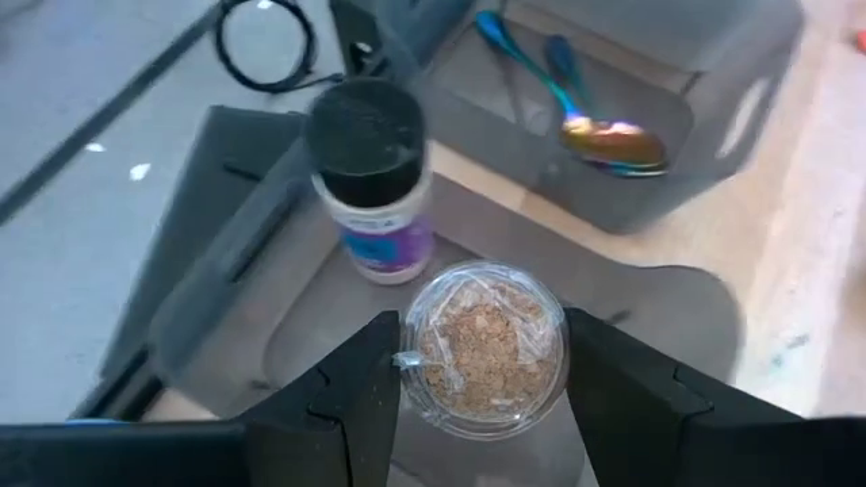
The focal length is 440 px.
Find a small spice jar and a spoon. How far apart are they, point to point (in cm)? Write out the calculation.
Small spice jar: at (482, 357), depth ≈ 9.5 cm
Spoon: at (614, 141), depth ≈ 21.4 cm
Difference across the image ≈ 10.9 cm
Depth difference = 21.4 - 9.5 = 11.9 cm
Total distance = √(difference across the image² + depth difference²) = √(10.9² + 11.9²) = 16.1 cm
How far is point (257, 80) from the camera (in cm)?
129.1
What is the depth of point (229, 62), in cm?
122.9
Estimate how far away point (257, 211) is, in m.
0.190
